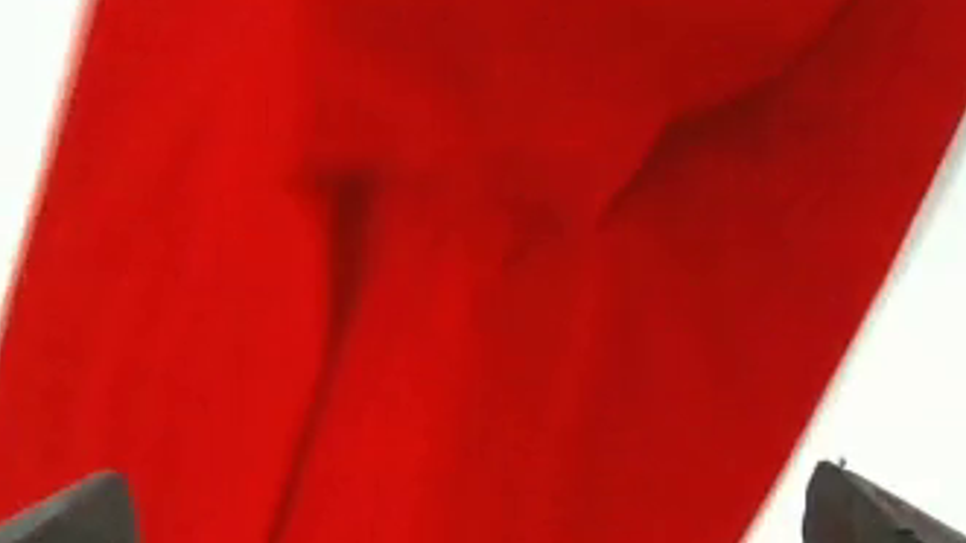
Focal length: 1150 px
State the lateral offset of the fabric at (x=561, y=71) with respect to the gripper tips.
About 1.8 centimetres right.
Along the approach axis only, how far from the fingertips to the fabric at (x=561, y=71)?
Approximately 14.4 centimetres.
